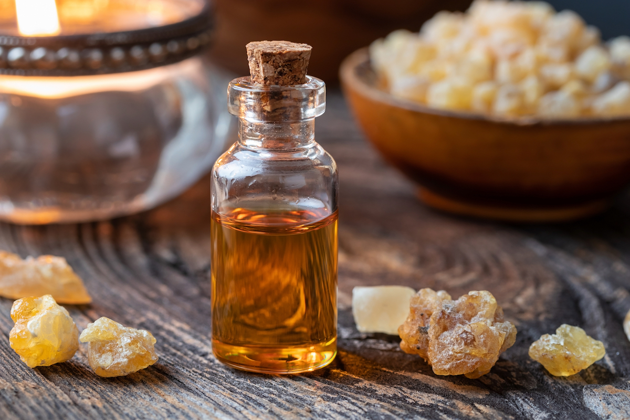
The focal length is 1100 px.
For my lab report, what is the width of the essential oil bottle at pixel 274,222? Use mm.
24
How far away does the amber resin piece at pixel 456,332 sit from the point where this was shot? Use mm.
208
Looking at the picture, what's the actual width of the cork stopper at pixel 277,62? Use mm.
11
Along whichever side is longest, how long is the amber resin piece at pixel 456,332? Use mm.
22
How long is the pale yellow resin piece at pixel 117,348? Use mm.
15
